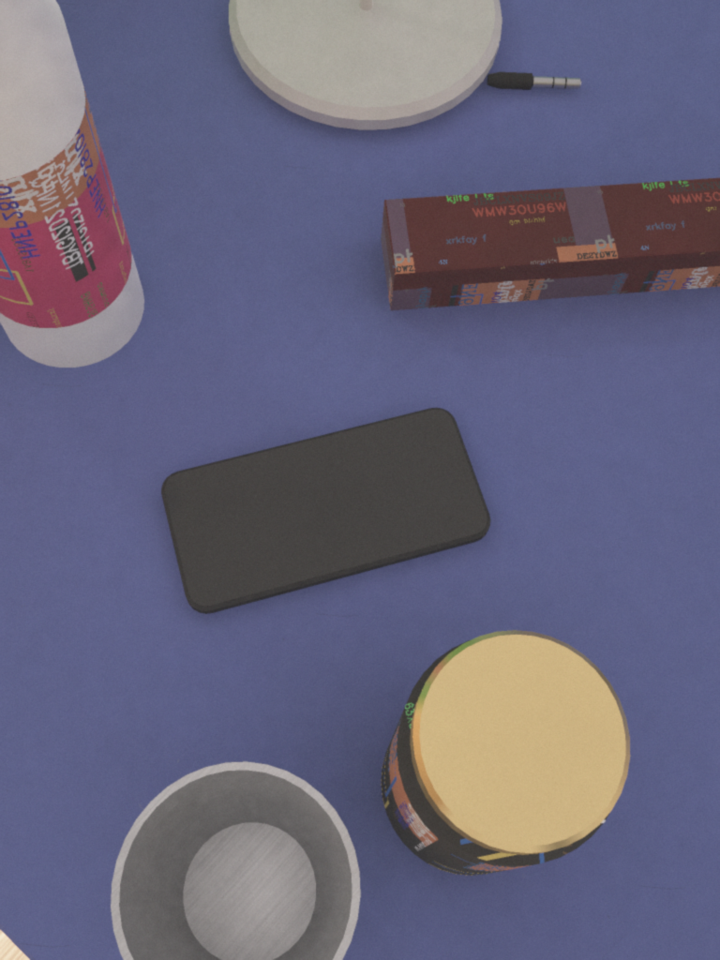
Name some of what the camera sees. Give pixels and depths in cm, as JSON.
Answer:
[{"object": "cup", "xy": [236, 871], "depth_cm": 44.4}, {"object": "jar", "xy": [505, 755], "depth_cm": 33.0}]

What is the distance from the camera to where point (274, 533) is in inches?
19.67

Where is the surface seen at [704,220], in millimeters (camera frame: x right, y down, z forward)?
(183, -138, 545)

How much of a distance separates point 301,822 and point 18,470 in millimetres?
229

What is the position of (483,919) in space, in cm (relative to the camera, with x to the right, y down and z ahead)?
(5.3, 19.0, 44.4)

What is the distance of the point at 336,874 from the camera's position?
401mm

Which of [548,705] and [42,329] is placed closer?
[548,705]

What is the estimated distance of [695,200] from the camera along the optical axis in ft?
1.80

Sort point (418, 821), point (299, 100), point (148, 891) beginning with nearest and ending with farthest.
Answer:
point (418, 821) → point (148, 891) → point (299, 100)

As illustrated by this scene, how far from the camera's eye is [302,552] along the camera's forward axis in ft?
1.63

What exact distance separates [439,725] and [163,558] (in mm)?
212

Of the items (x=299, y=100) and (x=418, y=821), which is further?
(x=299, y=100)

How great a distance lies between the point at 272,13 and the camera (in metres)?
0.62

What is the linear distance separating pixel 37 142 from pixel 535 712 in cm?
28.1

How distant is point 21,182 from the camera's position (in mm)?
406

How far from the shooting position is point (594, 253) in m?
0.54

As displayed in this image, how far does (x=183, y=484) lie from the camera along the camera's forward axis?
0.51 meters

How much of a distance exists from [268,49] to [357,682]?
37.5cm
